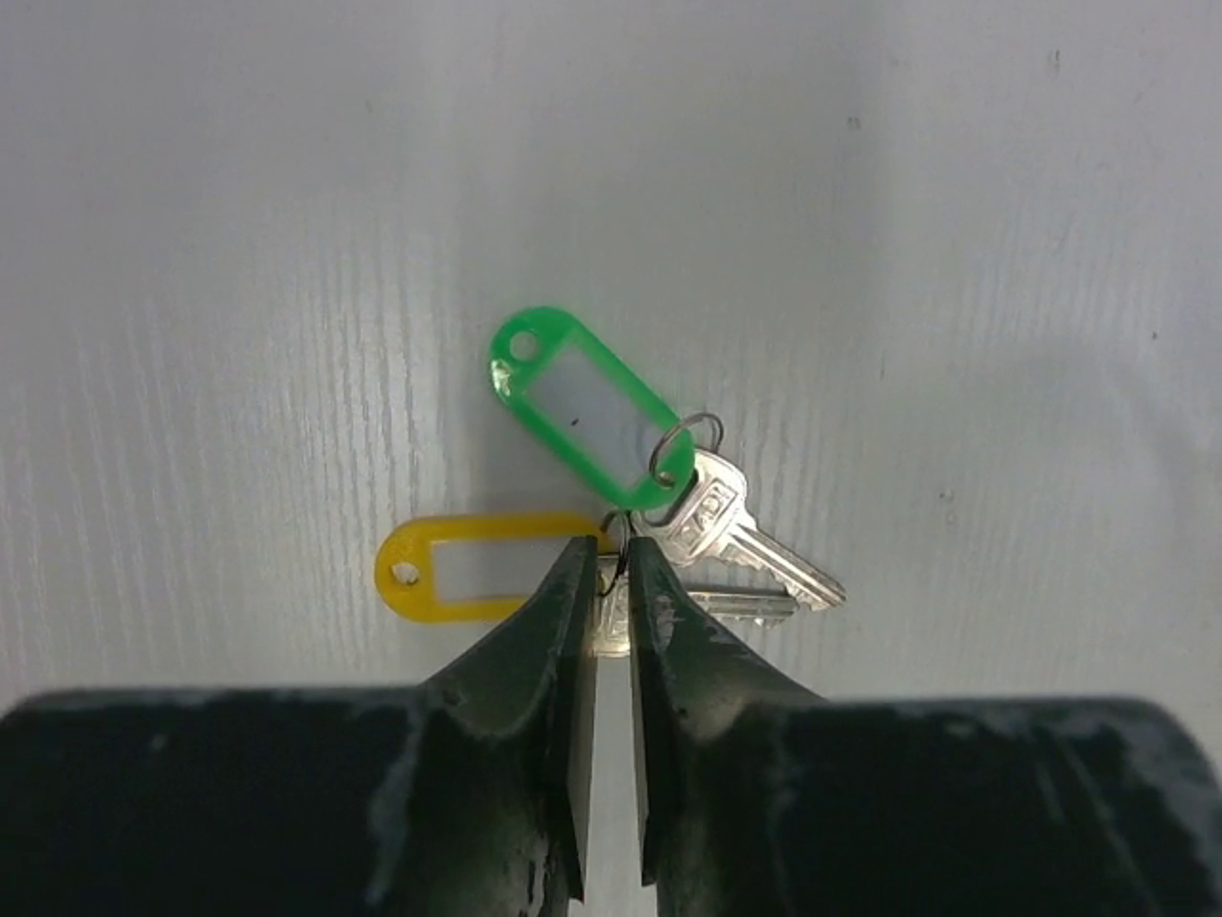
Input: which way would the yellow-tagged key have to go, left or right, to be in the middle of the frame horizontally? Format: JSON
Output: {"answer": "right"}
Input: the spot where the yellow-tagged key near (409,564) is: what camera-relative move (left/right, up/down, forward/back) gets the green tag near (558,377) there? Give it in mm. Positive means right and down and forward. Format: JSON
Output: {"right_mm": -31, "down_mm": 38, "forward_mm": 5}
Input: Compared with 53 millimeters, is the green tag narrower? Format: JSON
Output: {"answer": true}
